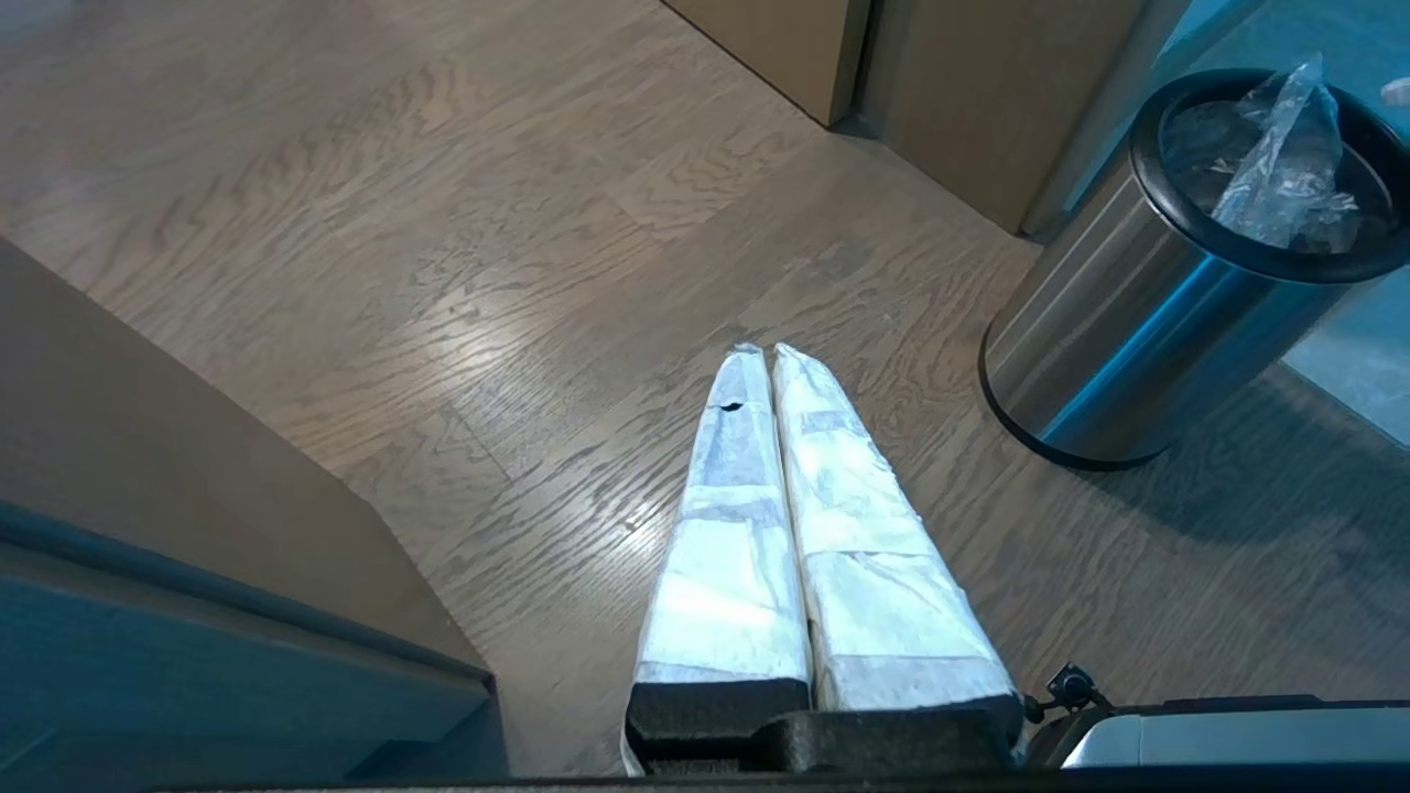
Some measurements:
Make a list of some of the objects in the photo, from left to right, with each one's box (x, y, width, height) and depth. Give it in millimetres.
1. stainless steel trash can: [979, 69, 431, 401], 548 mm
2. clear plastic bag: [1162, 55, 198, 198], 514 mm

